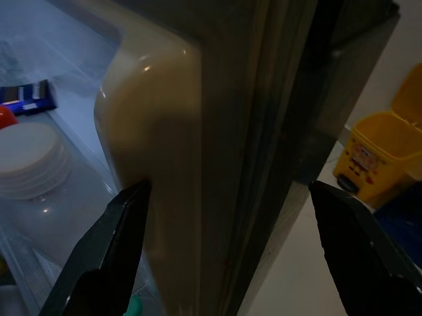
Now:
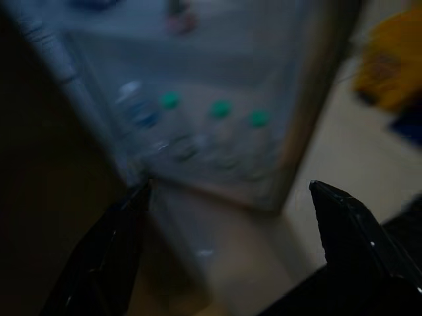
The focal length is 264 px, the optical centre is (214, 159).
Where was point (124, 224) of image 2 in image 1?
on the gripper
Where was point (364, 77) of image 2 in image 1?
[344, 165]
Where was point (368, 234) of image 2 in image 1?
on the gripper
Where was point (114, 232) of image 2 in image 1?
on the gripper
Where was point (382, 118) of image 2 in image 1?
hidden
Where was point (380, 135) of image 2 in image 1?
hidden
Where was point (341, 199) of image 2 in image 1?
on the gripper
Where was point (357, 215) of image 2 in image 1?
on the gripper
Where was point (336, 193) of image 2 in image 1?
on the gripper
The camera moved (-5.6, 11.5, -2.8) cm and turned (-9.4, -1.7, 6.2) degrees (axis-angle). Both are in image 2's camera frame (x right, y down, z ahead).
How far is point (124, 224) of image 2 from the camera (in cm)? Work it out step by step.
In image 1: it moves with the camera, so can't triangulate
Estimated depth ~ 8.4 cm
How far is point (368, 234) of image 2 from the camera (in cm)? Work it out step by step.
In image 1: it moves with the camera, so can't triangulate
Estimated depth ~ 7.3 cm
